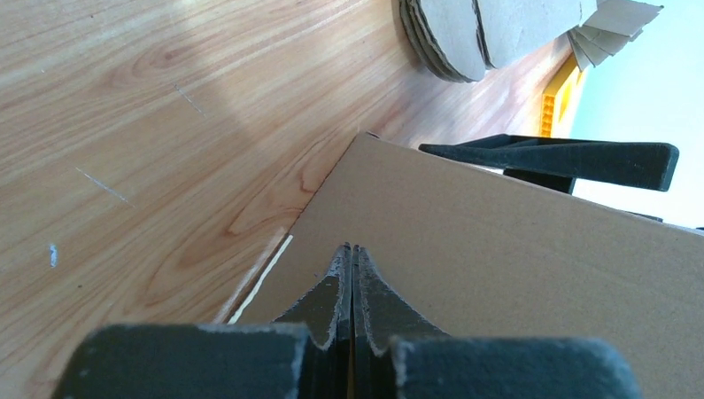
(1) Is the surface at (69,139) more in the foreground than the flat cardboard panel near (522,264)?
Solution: yes
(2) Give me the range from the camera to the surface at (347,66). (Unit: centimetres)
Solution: 17.0 centimetres
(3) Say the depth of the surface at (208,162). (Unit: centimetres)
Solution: 13.4 centimetres
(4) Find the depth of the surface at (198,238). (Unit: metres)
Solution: 0.141 metres
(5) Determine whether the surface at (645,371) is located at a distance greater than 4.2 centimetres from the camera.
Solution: yes
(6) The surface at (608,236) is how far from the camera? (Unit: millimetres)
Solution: 116 millimetres
